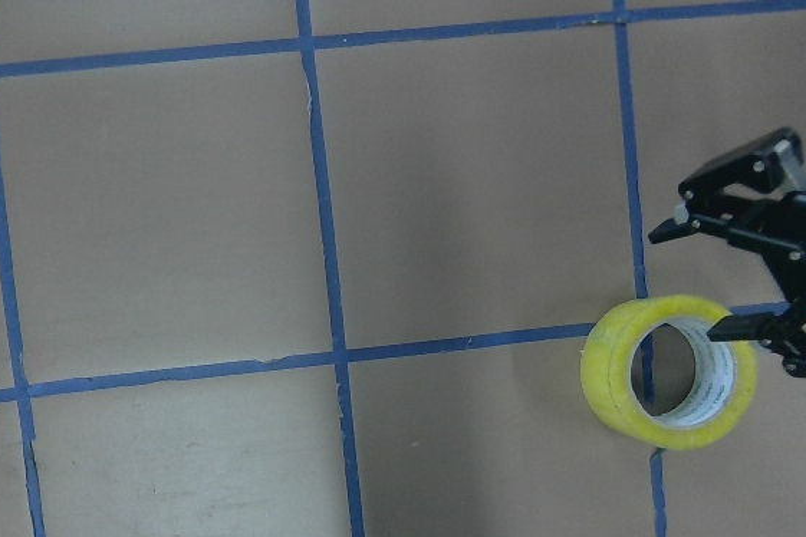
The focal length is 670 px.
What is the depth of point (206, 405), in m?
0.506
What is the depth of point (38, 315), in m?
0.497
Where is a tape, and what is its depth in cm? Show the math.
Position in the image: (717, 401)
Opposite edges: (668, 297), (668, 448)
Size in the image = 448 − 297 = 151 px
Physical size ≈ 10.8 cm
Distance = focal length × physical size ÷ size in the image = 670 × 10.8 ÷ 151 = 47.9 cm
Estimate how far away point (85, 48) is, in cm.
49.2
